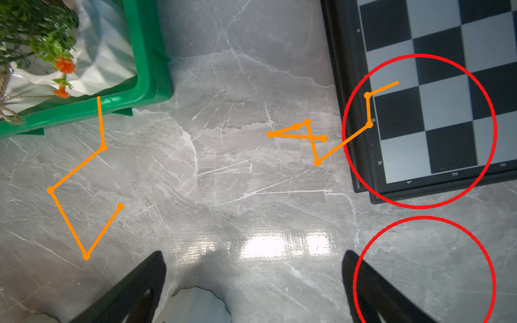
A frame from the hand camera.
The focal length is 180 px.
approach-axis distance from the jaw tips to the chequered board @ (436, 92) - 9.5 cm
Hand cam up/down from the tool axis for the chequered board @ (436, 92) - up
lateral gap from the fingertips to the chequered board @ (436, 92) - right by 15.0 cm
